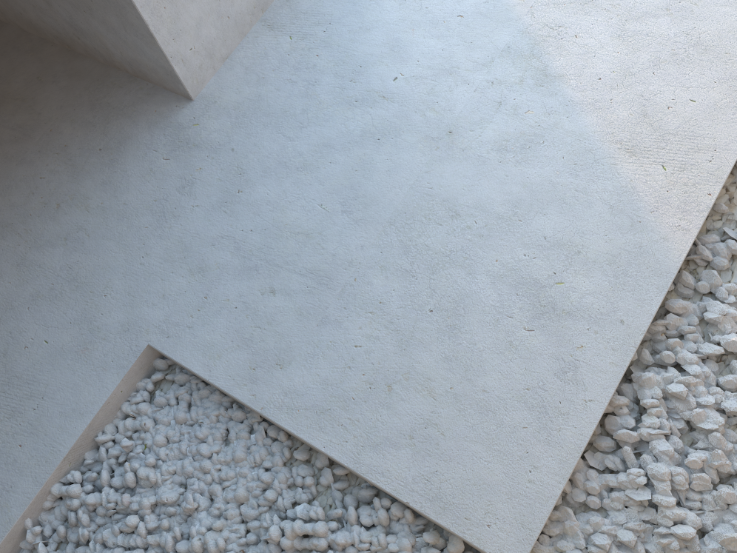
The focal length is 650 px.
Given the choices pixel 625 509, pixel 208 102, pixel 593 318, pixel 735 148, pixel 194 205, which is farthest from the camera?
pixel 208 102

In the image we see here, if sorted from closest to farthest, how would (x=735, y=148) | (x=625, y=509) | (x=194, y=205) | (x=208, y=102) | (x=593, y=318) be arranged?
(x=625, y=509) → (x=593, y=318) → (x=735, y=148) → (x=194, y=205) → (x=208, y=102)

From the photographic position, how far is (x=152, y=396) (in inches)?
76.6

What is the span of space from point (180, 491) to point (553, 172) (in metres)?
1.38

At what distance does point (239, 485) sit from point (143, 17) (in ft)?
4.57

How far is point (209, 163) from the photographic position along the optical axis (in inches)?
85.6

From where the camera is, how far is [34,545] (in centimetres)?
176

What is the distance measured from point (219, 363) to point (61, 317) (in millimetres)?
564

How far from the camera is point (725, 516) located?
149cm

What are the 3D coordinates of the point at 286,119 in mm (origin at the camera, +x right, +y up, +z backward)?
(-267, 509, -2196)

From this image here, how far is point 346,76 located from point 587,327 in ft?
3.79

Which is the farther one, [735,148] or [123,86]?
[123,86]

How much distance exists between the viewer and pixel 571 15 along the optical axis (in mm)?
2166

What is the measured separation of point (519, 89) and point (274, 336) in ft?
3.49

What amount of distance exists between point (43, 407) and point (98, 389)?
0.57ft

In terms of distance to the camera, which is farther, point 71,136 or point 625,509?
point 71,136

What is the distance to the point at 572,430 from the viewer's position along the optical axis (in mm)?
1559

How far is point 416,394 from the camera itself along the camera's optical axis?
1676 millimetres

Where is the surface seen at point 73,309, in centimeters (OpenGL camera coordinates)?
(-91, -10, -201)

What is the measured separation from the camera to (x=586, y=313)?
169 centimetres

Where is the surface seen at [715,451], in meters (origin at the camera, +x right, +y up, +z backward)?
(0.82, -0.41, -1.52)

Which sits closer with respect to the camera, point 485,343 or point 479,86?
point 485,343

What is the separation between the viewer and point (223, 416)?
1843mm
